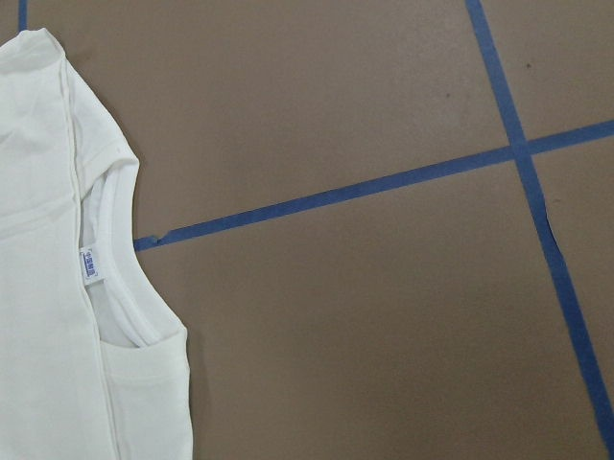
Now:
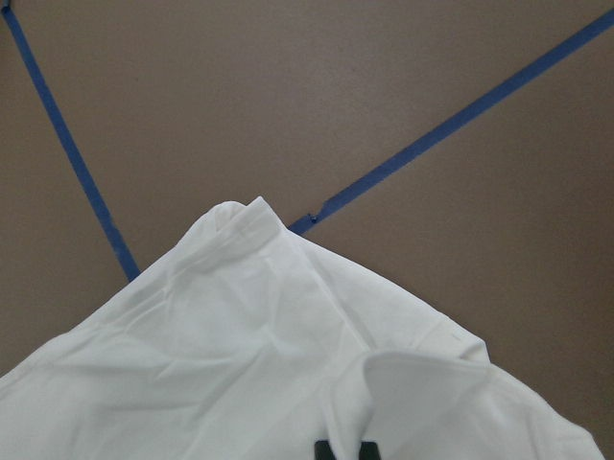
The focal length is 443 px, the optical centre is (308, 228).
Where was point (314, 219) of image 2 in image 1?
[154, 243]
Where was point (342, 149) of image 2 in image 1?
[201, 190]
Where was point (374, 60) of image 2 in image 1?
[264, 117]
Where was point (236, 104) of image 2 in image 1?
[145, 113]
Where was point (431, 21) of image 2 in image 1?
[327, 97]
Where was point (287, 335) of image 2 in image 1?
[87, 328]
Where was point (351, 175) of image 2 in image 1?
[197, 216]
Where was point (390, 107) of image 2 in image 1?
[254, 168]
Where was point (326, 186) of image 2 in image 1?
[175, 217]
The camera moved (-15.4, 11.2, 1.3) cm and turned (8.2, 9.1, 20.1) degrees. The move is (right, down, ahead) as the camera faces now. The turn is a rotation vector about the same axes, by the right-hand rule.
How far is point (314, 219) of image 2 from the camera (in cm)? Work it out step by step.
In image 1: (154, 243)
Lens distortion: small
Corrected for the turn = (154, 243) rotated by (-8.2, -9.1, -20.1) degrees = (94, 380)
Parallax in x = 94 - 314 = -220 px
Pixels from centre = 94 - 308 = -214 px
Depth = (focal length * move right - pixels from centre * move ahead) / parallax = (443 * (-15.4) - (-214) * 1.3) / (-220) = (-6822.2 - (-278.2)) / (-220) = -6544 / (-220) = 29.7 cm
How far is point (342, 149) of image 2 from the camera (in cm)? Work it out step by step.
In image 1: (201, 190)
Lens distortion: small
Corrected for the turn = (201, 190) rotated by (-8.2, -9.1, -20.1) degrees = (128, 306)
Parallax in x = 128 - 342 = -214 px
Pixels from centre = 128 - 308 = -180 px
Depth = (focal length * move right - pixels from centre * move ahead) / parallax = (443 * (-15.4) - (-180) * 1.3) / (-214) = (-6822.2 - (-234)) / (-214) = -6588.2 / (-214) = 30.8 cm
